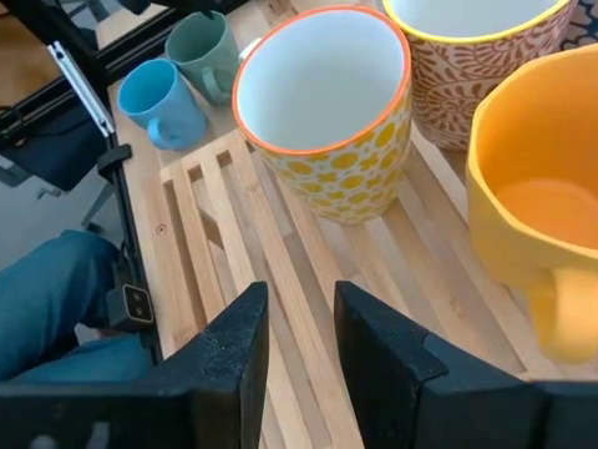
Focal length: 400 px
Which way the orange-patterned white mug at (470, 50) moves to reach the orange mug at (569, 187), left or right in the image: right.
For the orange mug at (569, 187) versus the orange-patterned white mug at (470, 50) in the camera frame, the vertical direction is down.
